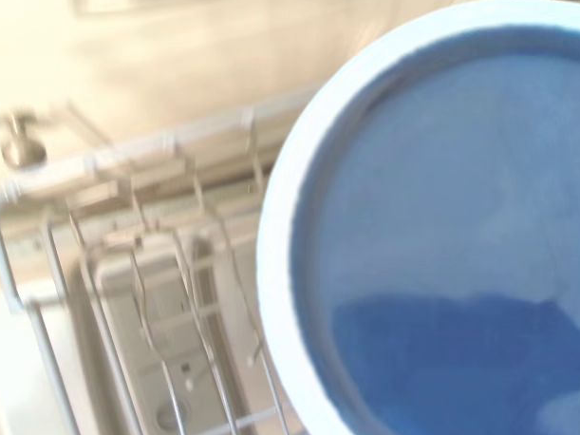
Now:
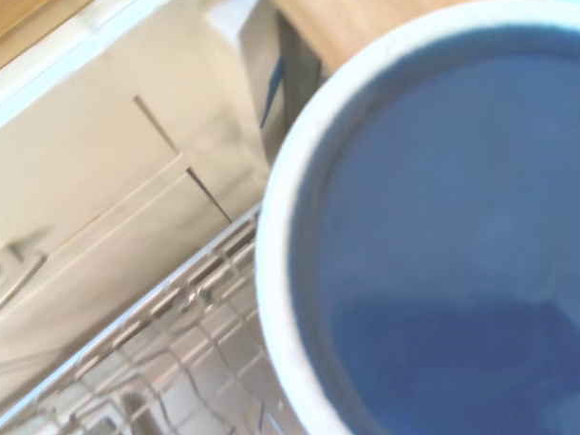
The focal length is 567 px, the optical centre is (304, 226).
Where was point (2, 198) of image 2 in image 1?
out of view
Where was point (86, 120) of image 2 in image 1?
out of view
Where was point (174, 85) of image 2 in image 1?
out of view
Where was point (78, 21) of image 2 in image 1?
out of view
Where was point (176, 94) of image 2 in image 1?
out of view
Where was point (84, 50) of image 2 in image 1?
out of view
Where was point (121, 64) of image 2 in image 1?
out of view
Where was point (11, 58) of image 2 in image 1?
out of view
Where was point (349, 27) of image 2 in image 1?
out of view
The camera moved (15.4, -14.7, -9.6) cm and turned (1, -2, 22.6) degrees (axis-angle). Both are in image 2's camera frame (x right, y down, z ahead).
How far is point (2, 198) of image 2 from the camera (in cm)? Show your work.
Same point in image 1: out of view, so can't triangulate
Depth by eye ≈ 30.7 cm
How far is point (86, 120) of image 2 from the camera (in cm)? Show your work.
Same point in image 1: out of view, so can't triangulate
Depth by eye ≈ 29.5 cm
